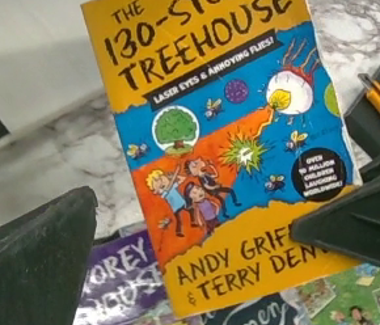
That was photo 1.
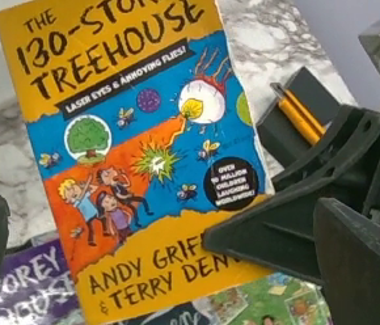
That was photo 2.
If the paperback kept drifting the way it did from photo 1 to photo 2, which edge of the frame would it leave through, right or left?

Left.

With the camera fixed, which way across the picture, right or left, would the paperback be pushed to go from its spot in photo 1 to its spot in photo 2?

Left.

